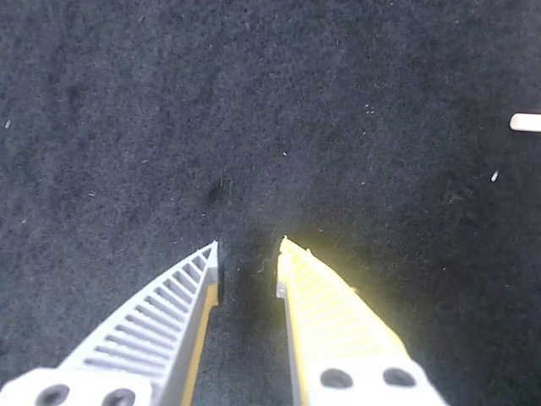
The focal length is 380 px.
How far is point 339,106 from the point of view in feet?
0.458

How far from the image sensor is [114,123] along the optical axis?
0.141 m

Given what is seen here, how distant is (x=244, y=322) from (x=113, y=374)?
0.243 feet

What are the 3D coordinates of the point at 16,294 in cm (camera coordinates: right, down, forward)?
(-8.9, 3.5, 14.1)

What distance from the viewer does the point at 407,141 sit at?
0.456 ft

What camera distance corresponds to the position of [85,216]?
0.462ft

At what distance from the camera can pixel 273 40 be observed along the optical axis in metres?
0.141

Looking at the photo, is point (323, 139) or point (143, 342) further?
point (323, 139)

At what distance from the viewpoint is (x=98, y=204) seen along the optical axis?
0.141m

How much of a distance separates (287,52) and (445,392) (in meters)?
0.134

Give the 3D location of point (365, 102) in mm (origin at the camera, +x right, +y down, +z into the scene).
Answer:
(38, -34, 139)

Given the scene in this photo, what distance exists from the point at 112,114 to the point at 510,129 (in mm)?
144

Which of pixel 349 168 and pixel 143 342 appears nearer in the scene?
pixel 143 342

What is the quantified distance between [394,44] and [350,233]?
2.76 inches

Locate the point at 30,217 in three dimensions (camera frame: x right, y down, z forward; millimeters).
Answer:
(-84, 7, 141)

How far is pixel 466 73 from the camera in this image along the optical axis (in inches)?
5.48

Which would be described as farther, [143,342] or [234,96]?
[234,96]

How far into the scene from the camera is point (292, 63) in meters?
0.140

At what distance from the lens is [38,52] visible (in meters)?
0.143

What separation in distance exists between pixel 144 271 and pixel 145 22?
9.1cm
